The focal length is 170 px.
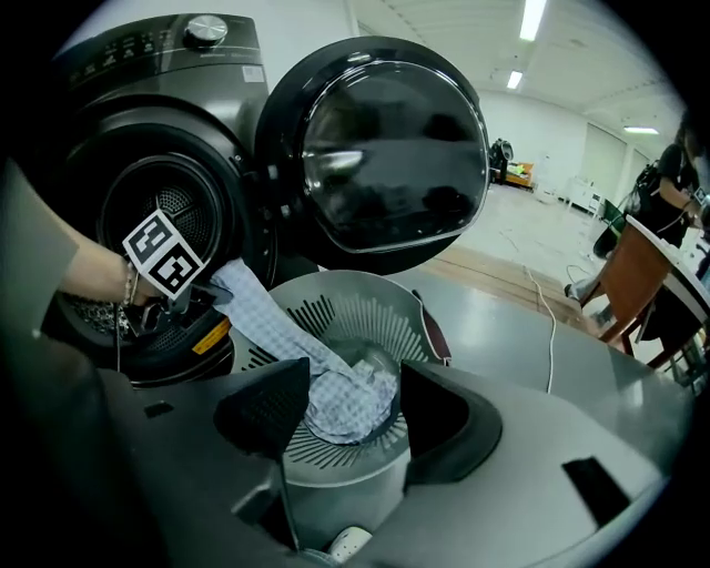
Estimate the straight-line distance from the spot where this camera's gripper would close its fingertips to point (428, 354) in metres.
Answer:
0.188

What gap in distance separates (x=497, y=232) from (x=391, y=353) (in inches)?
74.38

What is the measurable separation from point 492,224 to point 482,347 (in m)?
1.881

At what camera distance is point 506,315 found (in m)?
0.486

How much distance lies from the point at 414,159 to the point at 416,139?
0.107ft

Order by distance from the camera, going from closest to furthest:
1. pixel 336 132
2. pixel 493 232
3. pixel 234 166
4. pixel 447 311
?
pixel 336 132 < pixel 234 166 < pixel 447 311 < pixel 493 232

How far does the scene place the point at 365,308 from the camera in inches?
14.78

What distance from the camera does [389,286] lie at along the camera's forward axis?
29.3 centimetres

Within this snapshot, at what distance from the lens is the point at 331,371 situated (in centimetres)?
36.8

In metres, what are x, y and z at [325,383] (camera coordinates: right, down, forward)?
(-0.072, 0.246, 0.362)

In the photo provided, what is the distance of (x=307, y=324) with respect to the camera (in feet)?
1.331

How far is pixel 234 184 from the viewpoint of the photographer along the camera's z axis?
8.72 inches

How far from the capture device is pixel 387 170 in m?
0.234

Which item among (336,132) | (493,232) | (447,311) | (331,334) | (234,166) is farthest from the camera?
(493,232)

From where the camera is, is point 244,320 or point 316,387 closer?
point 244,320

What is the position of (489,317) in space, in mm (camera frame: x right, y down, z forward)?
(479, 132, 495)

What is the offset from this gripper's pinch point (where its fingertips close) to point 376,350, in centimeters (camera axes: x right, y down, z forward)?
(6.9, 14.9, 35.9)

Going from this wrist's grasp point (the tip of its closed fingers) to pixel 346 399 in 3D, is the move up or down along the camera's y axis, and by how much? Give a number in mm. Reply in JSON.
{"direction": "down", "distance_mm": 221}

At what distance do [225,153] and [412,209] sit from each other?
335mm

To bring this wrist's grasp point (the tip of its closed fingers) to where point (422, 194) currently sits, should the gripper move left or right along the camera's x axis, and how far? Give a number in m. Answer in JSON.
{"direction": "right", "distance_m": 0.128}

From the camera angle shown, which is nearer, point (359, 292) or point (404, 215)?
point (404, 215)

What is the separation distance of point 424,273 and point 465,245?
29.90 inches

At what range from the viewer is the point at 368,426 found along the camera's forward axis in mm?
303

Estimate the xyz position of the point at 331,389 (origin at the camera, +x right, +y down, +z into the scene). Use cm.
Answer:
(-5.8, 26.0, 35.5)

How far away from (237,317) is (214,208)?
206 mm

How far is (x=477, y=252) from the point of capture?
1.077 metres

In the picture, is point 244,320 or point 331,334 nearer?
point 244,320
